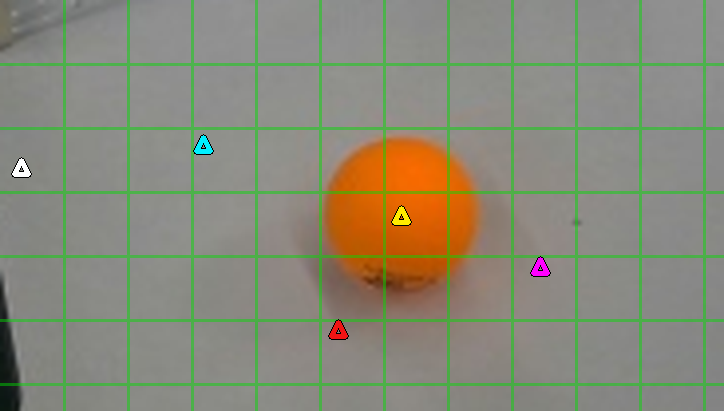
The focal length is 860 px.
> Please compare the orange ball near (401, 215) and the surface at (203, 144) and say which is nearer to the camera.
orange ball near (401, 215)
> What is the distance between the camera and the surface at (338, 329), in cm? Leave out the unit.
22.9
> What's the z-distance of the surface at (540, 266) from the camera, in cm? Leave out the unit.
23.9
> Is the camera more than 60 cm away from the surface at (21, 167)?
No
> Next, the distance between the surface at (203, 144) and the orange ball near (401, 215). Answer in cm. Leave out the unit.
8.3
